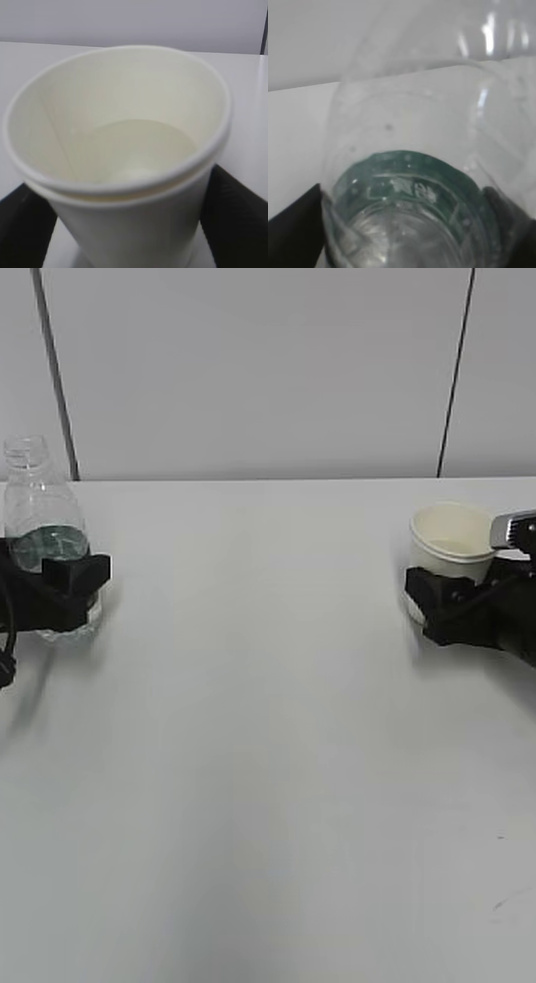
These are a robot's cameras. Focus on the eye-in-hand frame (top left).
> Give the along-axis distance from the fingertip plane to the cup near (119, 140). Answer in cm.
2 cm.
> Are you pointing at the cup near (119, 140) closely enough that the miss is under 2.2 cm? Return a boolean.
True
